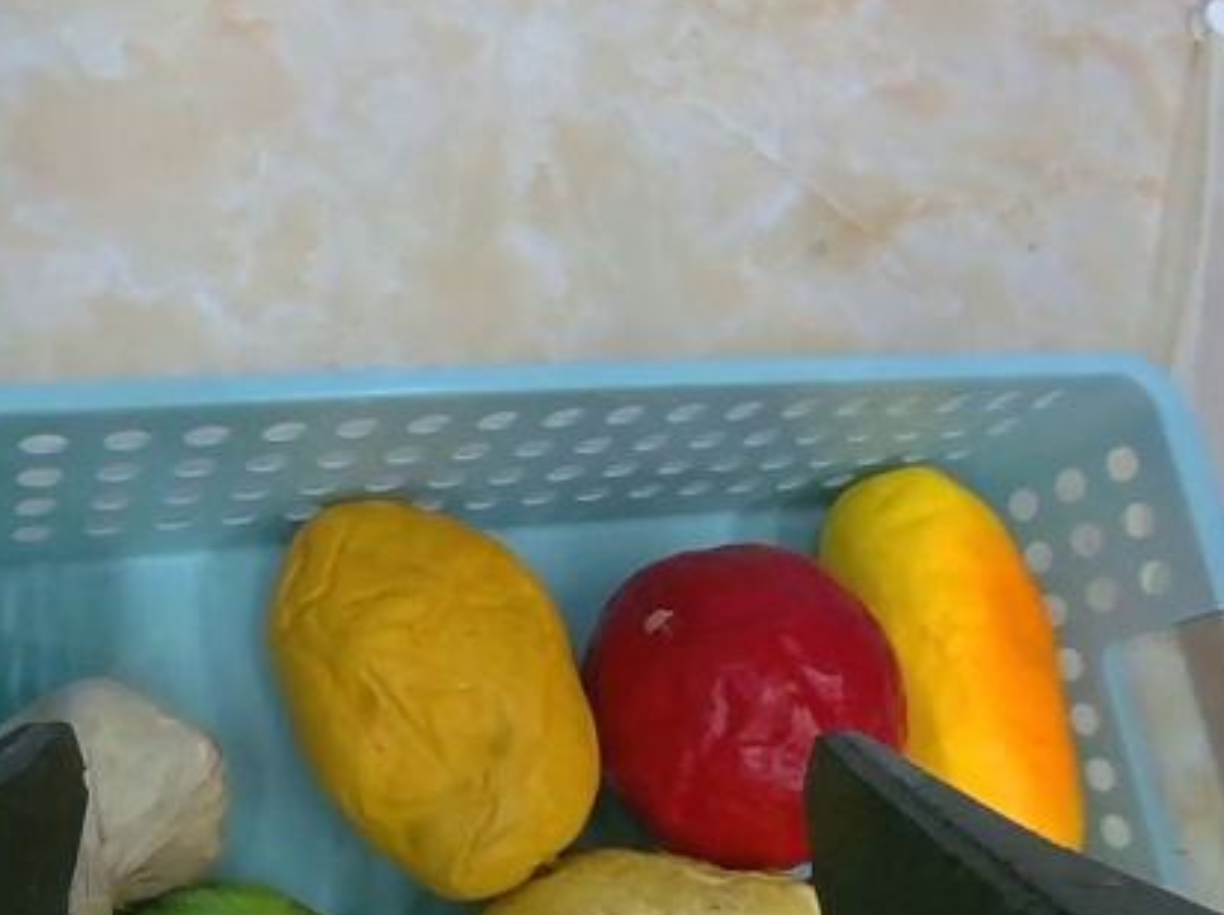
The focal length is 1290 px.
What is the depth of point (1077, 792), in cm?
31.3
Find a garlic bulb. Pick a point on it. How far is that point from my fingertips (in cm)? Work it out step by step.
Where the fingertips would meet: at (432, 768), depth ≈ 14.9 cm
Garlic bulb: at (155, 824), depth ≈ 24.4 cm
Ahead = object depth − fingertip depth = 24.4 − 14.9 = 9.5 cm
Right of the fingertips ≈ -5.3 cm
Down from the fingertips ≈ 2.3 cm
Distance = √(ahead² + right² + down²) = √(9.5² + (-5.3)² + 2.3²) = 11.1 cm
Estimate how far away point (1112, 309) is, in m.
0.430
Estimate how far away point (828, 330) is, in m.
0.388
